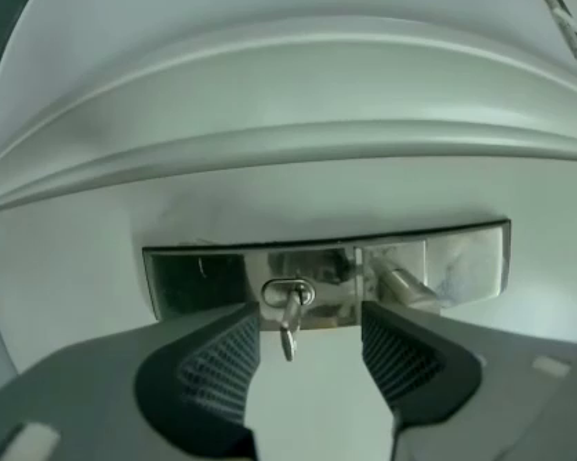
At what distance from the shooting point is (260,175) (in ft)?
0.478

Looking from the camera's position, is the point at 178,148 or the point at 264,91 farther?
the point at 178,148

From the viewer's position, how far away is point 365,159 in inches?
5.27

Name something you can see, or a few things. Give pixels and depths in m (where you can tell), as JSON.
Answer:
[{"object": "metal lock plate", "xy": [468, 258], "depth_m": 0.126}, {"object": "key", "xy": [289, 323]}, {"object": "door handle", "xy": [406, 285], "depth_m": 0.122}]

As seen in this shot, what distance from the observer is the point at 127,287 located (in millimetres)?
174

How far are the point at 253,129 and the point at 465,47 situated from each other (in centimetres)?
18.7

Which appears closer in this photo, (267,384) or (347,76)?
(347,76)

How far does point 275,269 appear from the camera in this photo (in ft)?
0.467

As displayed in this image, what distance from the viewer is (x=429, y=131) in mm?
126

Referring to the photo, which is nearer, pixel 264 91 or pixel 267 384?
pixel 264 91

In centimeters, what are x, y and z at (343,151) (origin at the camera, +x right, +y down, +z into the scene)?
(3.9, -5.7, 13.9)

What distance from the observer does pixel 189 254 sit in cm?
15.0

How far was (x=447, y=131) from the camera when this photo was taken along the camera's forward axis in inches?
4.88

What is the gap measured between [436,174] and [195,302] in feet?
0.694

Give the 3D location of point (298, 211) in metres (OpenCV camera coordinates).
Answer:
(0.007, -0.013, 0.145)

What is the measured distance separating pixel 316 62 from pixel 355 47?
0.100 ft

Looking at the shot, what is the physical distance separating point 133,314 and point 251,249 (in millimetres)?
147

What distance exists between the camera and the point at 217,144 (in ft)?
0.496
